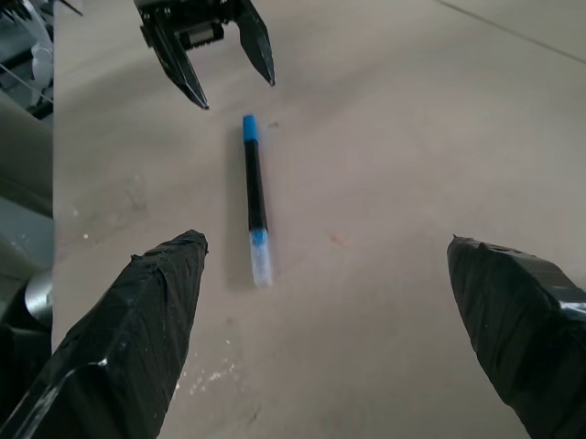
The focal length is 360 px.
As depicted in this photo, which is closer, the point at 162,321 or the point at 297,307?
the point at 162,321

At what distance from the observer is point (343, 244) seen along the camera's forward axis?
195 mm

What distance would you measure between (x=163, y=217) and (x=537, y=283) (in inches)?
8.49

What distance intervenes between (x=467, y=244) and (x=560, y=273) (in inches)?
0.95

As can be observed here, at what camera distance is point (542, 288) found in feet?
0.215

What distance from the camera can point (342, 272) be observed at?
0.607ft

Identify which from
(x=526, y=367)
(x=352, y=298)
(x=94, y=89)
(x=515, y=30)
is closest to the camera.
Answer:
(x=526, y=367)

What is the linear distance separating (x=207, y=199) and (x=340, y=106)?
0.385 feet

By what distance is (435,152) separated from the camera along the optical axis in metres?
0.218

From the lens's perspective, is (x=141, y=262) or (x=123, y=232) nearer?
(x=141, y=262)

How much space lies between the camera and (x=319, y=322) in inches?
6.73

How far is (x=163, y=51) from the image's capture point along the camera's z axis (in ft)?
0.743

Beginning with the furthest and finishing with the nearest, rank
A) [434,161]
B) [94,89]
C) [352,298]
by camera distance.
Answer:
[94,89], [434,161], [352,298]

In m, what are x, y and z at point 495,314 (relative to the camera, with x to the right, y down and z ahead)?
(0.045, 0.021, 0.077)

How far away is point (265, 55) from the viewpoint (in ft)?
0.812

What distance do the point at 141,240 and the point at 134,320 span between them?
0.604 ft

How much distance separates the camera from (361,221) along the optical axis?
0.201 m

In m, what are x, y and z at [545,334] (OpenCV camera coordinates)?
(0.046, 0.020, 0.063)

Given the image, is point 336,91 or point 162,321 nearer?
point 162,321

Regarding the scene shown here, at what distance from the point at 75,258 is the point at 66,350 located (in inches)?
8.24

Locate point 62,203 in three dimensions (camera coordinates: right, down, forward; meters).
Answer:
(-0.172, -0.012, 0.273)

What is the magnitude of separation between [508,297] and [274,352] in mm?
117

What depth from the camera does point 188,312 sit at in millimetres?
87
